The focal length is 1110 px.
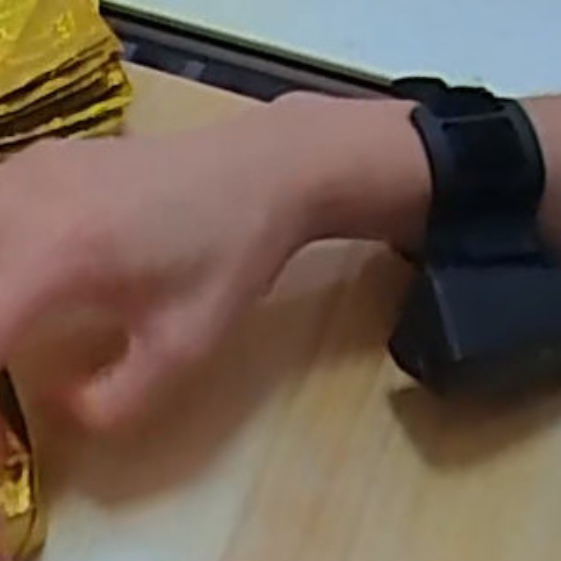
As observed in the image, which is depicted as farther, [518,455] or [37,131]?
[37,131]

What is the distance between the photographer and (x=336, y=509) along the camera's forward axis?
32.8 centimetres

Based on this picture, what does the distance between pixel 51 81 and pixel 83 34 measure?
0.022 metres

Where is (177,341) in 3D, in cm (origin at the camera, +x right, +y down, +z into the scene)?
(-2.8, 1.6, 30.5)

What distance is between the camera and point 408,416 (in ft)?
1.161

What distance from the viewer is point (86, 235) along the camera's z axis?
289mm

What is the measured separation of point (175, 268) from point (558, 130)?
146mm

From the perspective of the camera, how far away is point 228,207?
311 millimetres

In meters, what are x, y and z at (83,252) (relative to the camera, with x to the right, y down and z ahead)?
(-0.051, -0.007, 0.286)

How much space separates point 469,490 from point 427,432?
2.1cm

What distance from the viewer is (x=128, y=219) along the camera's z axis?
298 millimetres

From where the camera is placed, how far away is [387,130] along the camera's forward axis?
0.342m

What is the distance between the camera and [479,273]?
13.31 inches

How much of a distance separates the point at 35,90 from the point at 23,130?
0.016 m

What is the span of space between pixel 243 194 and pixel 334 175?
0.029 meters

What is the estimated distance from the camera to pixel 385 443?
34.8 centimetres

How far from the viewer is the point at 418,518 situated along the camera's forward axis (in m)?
0.332

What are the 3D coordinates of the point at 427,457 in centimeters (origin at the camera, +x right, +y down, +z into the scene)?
(4.3, 5.2, 34.6)
